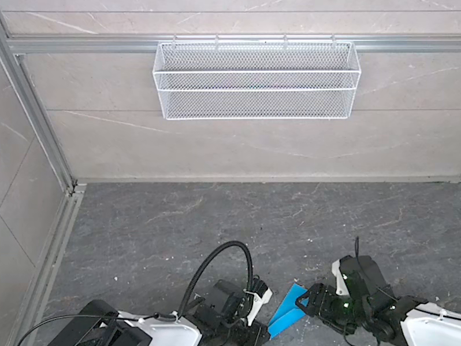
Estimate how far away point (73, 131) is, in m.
1.147
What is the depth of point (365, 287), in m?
0.713
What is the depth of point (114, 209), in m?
1.169
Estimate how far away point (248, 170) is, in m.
1.255
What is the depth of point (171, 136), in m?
1.159
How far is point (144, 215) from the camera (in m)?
1.153
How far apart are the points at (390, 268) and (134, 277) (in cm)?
63.3
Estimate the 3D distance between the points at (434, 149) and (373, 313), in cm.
69.0
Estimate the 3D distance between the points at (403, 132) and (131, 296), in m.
0.825
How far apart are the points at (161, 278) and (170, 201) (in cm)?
25.2
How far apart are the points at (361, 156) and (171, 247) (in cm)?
59.7
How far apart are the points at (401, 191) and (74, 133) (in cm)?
93.5
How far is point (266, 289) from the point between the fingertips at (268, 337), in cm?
12.6
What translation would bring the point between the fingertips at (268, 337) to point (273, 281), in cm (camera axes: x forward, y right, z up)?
9.8, 1.5, 10.6
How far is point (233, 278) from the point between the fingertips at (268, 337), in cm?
17.6
